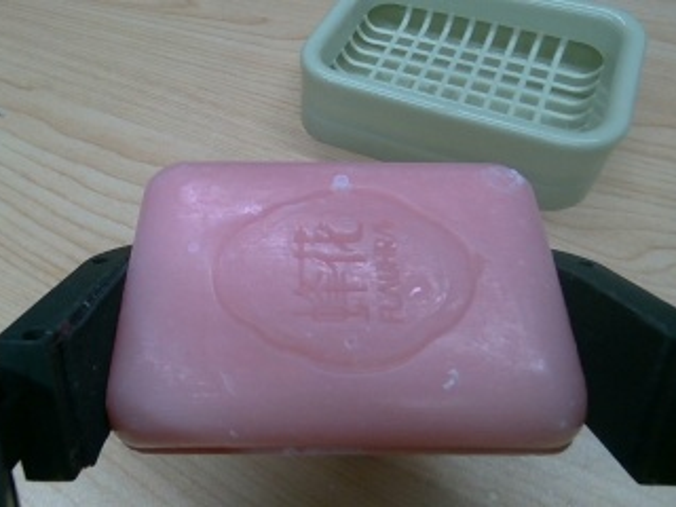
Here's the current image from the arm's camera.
<question>how wide the pink soap bar is, in cm?</question>
<answer>4.8 cm.</answer>
<question>I'd like the real length of the pink soap bar, please. In cm, please.</question>
<answer>7.1 cm.</answer>
<question>Order the pink soap bar and the desk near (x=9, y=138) by distance to the camera: which is closest?</question>
<answer>The pink soap bar.</answer>
<question>What's the spatial distance between the pink soap bar near (x=347, y=307) and the pale green soap dish near (x=472, y=89), in cm?</question>
<answer>16.1 cm.</answer>
